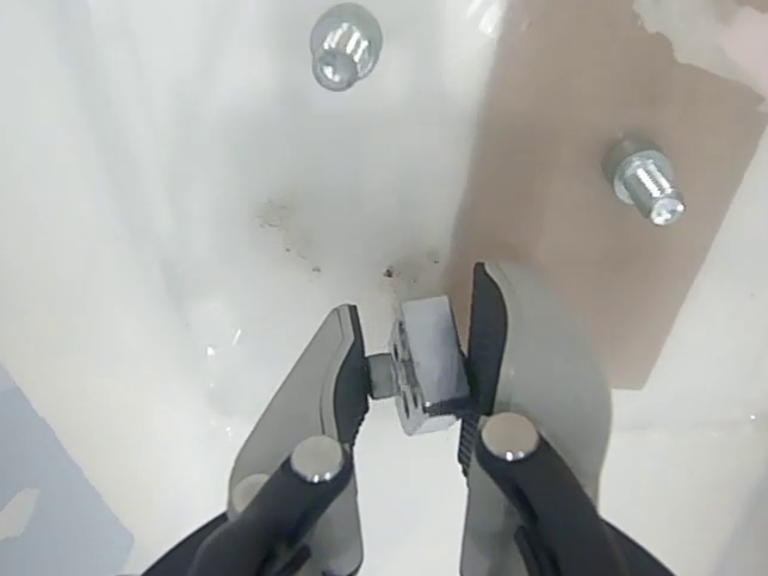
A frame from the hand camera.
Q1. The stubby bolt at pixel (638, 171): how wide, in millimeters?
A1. around 12 mm

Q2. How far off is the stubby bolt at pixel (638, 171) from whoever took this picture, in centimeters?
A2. around 12.0 cm

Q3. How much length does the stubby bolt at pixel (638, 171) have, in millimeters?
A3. around 20 mm

